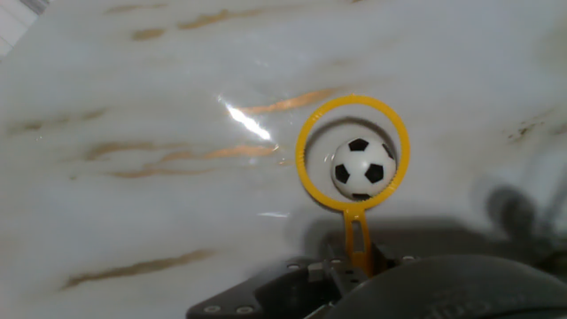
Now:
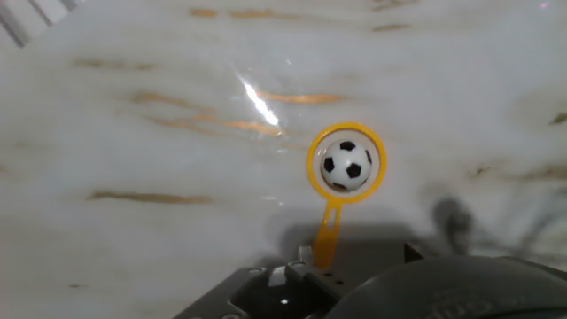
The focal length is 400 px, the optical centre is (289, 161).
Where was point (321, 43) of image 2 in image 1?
[293, 32]
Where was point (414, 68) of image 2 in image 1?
[411, 33]
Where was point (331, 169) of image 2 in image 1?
[346, 178]
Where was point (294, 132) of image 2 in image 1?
[289, 145]
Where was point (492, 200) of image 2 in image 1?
[546, 164]
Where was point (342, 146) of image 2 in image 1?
[352, 147]
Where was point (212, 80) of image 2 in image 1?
[176, 109]
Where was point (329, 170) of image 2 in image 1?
[343, 180]
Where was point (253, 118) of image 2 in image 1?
[237, 141]
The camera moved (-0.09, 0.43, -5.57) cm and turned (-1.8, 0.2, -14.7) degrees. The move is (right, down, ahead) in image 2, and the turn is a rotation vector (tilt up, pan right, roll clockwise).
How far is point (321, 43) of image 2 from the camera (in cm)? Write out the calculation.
Match in image 1: (293, 32)
Lens distortion: small
Corrected for the turn = (293, 32) rotated by (1.8, -0.2, 14.7) degrees = (326, 23)
Shift in y = 23 - 43 = -20 px
Pixels from centre = 23 - 161 = -138 px
Depth = (focal length * move down - pixels from centre * move ahead) / shift = (400 * 0.43 - (-138) * (-5.57)) / (-20) = (172 - 768.66) / (-20) = -596.66 / (-20) = 29.8 cm
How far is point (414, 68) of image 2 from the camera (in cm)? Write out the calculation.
Match in image 1: (411, 33)
Lens distortion: small
Corrected for the turn = (411, 33) rotated by (1.8, -0.2, 14.7) degrees = (441, 55)
Shift in x = 441 - 414 = 27 px
Pixels from centre = 441 - 289 = 152 px
Depth = (focal length * move right - pixels from centre * move ahead) / shift = (400 * (-0.09) - 152 * (-5.57)) / 27 = (-36 - (-846.64)) / 27 = 810.64 / 27 = 30.0 cm
